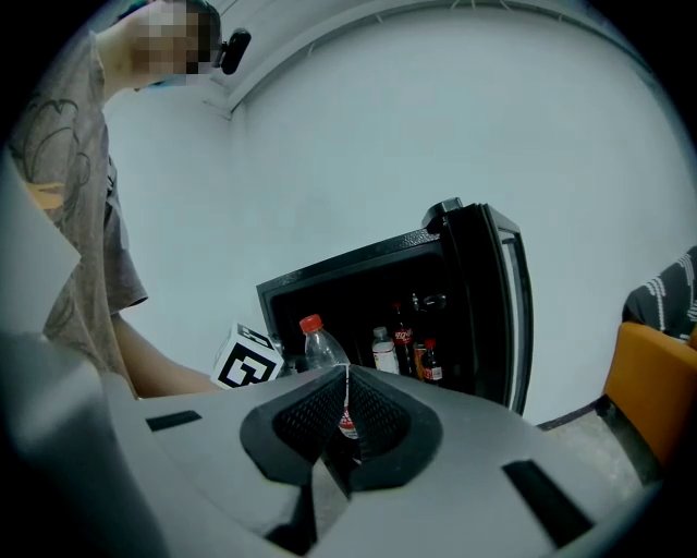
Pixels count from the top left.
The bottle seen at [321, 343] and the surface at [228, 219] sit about 1070mm from each other.
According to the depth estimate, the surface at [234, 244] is 874mm from the camera.
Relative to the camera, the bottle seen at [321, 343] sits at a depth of 229mm.
